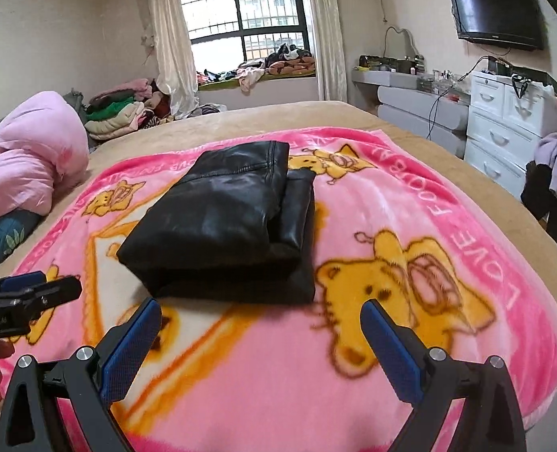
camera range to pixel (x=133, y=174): 0.70 m
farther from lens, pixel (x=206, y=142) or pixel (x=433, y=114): pixel (x=433, y=114)
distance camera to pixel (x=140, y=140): 1.31 m
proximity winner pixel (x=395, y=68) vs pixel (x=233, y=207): pixel (x=233, y=207)
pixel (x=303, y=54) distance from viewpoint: 2.39 m
